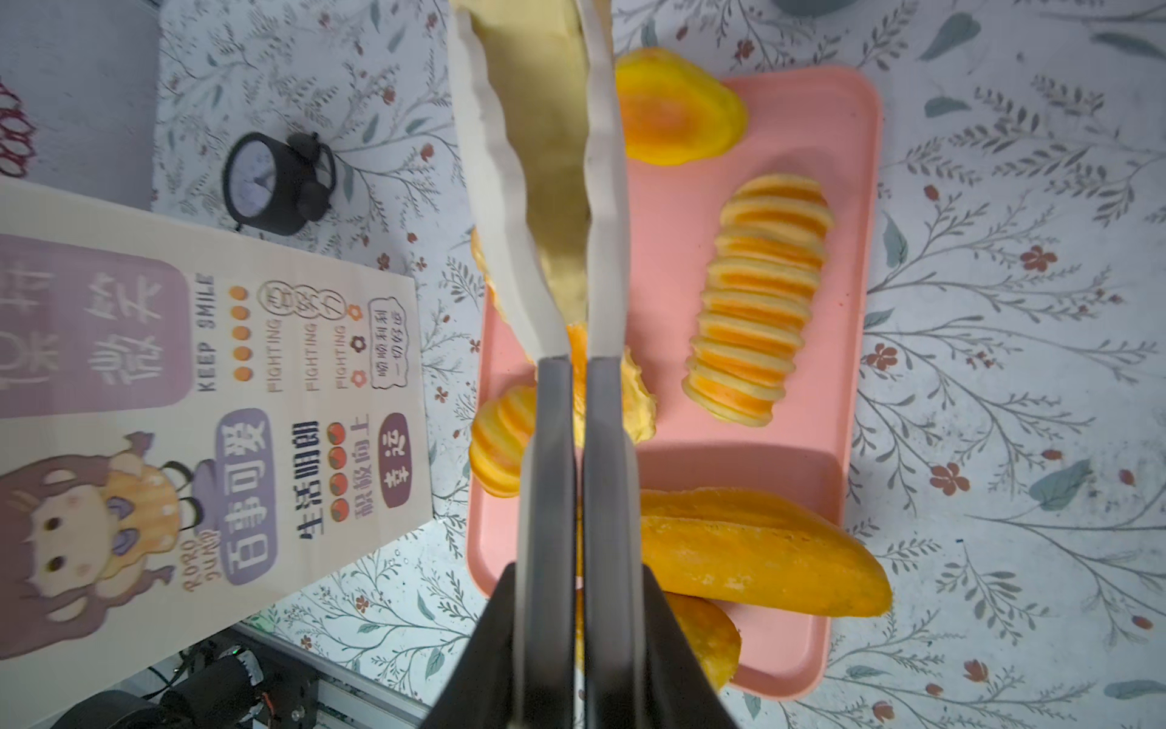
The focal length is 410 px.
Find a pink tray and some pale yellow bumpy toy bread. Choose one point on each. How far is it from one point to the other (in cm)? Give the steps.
Pink tray: pixel (815, 110), depth ~ 26.6 cm
Pale yellow bumpy toy bread: pixel (763, 282), depth ~ 24.2 cm
Gap in the image plane ~ 11.9 cm
Depth gap = 26.6 - 24.2 = 2.4 cm
Total distance = sqrt(gap in the image plane**2 + depth gap**2) = sqrt(11.9**2 + 2.4**2) = 12.1 cm
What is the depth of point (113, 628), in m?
0.187
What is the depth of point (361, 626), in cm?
40.0
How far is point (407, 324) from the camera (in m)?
0.373
